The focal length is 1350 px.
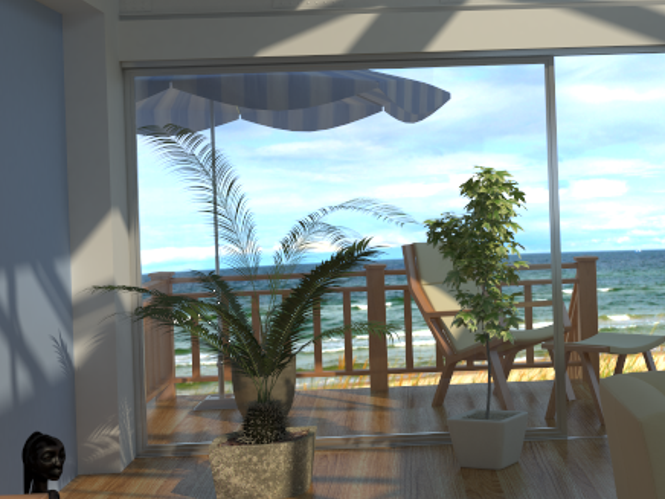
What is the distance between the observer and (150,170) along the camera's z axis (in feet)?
23.0

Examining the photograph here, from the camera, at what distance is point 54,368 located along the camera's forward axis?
6.27 metres

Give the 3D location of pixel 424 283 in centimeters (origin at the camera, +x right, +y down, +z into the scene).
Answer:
(48, 17, 696)

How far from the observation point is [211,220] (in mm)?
7003

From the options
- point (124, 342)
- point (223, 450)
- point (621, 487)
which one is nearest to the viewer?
point (621, 487)

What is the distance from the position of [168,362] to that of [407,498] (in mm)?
1785

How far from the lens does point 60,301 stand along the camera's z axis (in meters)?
6.41

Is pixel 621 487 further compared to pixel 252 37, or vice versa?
pixel 252 37

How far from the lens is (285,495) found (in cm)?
590

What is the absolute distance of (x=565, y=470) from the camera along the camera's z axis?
6.14 meters

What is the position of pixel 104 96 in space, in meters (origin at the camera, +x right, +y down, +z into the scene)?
(-1.08, -0.73, 6.58)

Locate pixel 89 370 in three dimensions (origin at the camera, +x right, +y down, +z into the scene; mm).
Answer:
(-1153, 572, 6638)

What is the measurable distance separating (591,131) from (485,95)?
22.0ft

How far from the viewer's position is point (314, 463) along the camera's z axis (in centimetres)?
663

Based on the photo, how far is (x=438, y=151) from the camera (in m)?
6.93

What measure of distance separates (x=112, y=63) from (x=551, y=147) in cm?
224

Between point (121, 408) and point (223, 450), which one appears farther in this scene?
point (121, 408)

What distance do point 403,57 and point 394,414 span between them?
1.83 meters

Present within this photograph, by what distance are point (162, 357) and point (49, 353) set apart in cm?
94

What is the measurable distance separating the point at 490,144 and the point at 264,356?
5.78 feet

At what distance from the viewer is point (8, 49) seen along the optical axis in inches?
223

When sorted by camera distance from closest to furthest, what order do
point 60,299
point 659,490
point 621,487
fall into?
point 659,490 → point 621,487 → point 60,299

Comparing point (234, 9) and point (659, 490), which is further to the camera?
point (234, 9)
